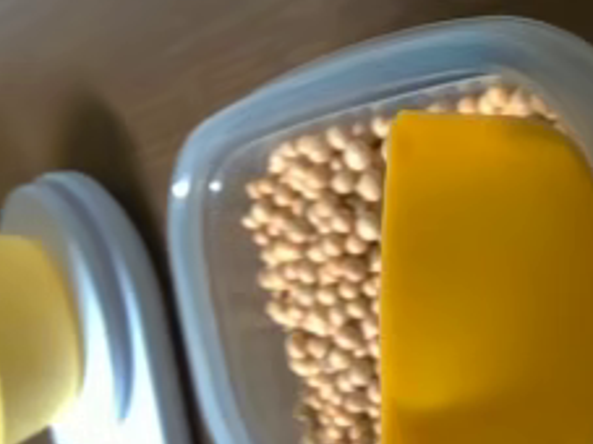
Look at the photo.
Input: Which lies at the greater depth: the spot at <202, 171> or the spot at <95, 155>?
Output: Of the spot at <202, 171> and the spot at <95, 155>, the one farther from the camera is the spot at <95, 155>.
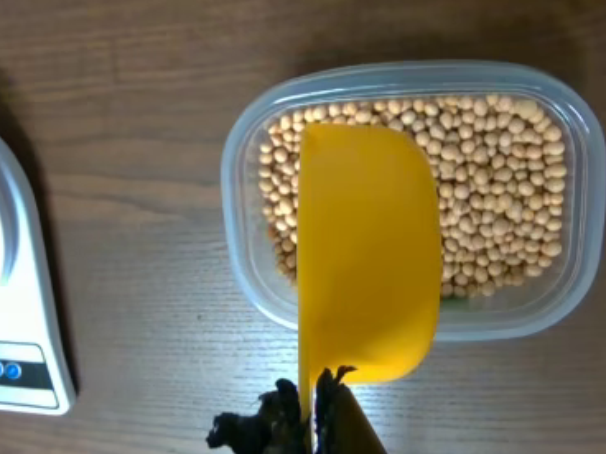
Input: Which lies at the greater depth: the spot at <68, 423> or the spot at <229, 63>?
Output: Of the spot at <68, 423> and the spot at <229, 63>, the one farther from the camera is the spot at <68, 423>.
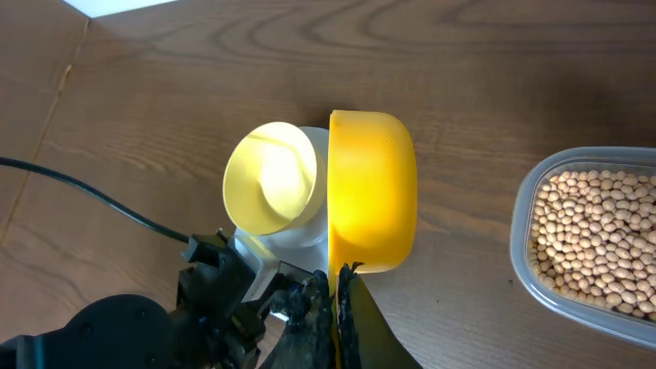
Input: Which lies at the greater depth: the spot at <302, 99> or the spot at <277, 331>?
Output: Of the spot at <302, 99> and the spot at <277, 331>, the one farther from the camera is the spot at <302, 99>.
